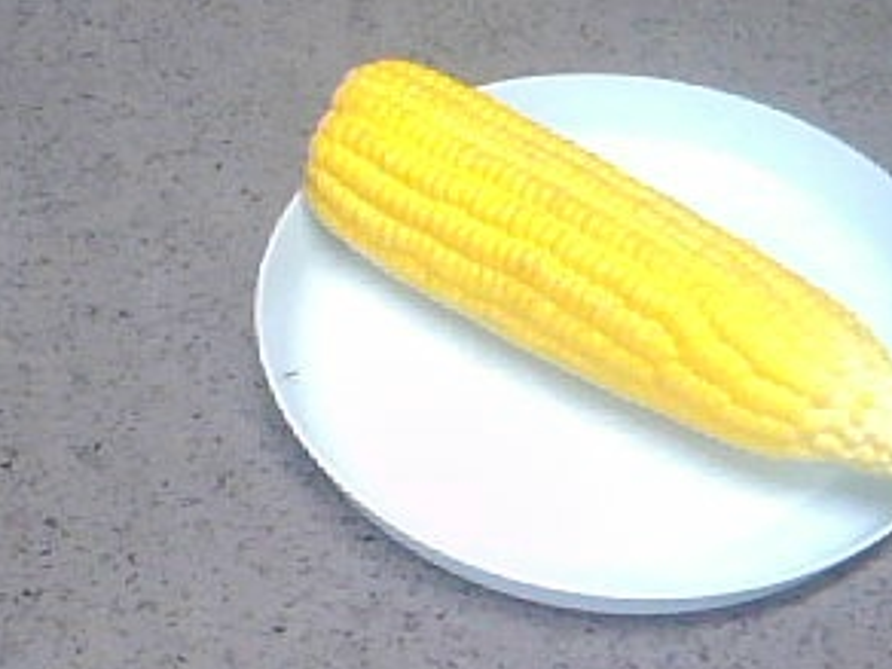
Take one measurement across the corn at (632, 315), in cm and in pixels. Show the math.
Physical size ~ 4.6 cm
Endpoints: (595, 382), (691, 211)
Apparent size = sqrt((691 - 595)**2 + (382 - 211)**2) = 196 px
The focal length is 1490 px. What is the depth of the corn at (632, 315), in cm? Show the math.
Distance = focal length * physical size / apparent size = 1490 * 4.6 / 196 = 35.0 cm
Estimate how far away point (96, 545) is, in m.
0.358
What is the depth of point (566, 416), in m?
0.379
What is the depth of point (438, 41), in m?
0.477
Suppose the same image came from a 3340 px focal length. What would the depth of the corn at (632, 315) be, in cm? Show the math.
Distance = focal length * physical size / apparent size = 3340 * 4.6 / 196 = 78.4 cm
